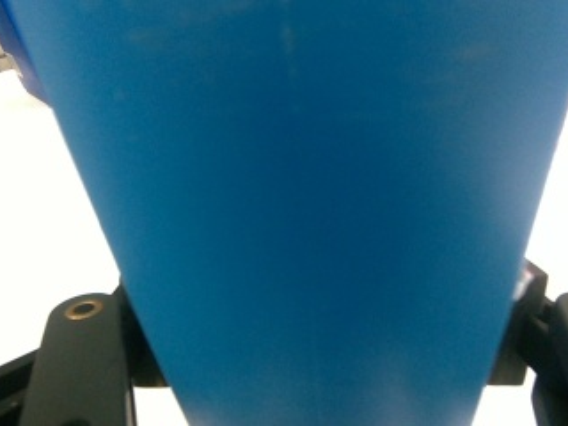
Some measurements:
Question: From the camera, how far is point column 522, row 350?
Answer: In camera coordinates, point column 522, row 350 has a depth of 0.077 m.

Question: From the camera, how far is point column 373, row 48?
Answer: In camera coordinates, point column 373, row 48 has a depth of 0.040 m.

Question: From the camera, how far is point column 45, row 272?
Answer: In camera coordinates, point column 45, row 272 has a depth of 0.218 m.

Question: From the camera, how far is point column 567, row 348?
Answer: In camera coordinates, point column 567, row 348 has a depth of 0.063 m.

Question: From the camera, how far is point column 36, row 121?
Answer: In camera coordinates, point column 36, row 121 has a depth of 0.405 m.

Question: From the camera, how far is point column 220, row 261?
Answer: In camera coordinates, point column 220, row 261 has a depth of 0.054 m.

